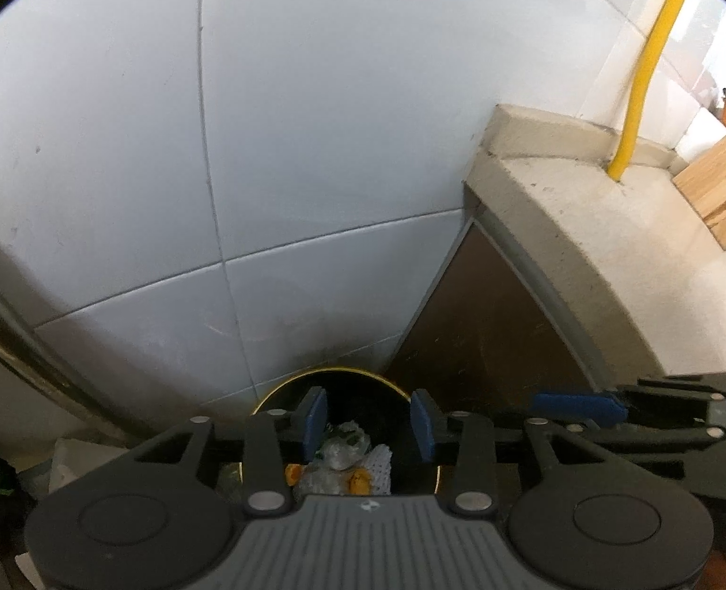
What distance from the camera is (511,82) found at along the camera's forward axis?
0.210 metres

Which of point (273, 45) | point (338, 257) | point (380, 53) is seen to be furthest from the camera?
point (338, 257)

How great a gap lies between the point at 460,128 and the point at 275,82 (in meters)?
0.141

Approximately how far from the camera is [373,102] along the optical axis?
0.187 metres

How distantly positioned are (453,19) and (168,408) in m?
0.459

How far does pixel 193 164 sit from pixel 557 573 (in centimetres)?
21.2

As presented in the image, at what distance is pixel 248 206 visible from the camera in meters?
0.207

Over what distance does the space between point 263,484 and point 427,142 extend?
234mm

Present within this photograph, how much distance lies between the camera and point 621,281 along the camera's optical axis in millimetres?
192

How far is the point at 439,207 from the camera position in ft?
0.976

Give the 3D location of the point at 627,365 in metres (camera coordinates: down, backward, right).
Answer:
(0.044, -0.179, 0.174)

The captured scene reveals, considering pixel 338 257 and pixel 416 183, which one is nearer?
pixel 416 183

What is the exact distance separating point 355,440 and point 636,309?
1.236ft

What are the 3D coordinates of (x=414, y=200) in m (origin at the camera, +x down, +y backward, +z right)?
(-0.077, -0.276, 0.042)

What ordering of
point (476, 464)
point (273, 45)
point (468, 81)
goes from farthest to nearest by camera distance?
point (468, 81) > point (273, 45) > point (476, 464)

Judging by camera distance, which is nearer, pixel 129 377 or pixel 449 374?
pixel 129 377

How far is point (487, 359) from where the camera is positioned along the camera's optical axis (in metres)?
0.351

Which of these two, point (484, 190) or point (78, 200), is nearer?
point (78, 200)

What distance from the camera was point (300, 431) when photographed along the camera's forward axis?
96 millimetres

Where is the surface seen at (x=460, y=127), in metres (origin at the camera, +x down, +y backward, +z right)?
(-0.123, -0.231, 0.071)

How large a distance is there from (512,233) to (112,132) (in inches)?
10.68

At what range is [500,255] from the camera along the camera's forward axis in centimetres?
29.5

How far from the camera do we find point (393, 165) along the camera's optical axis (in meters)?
0.236
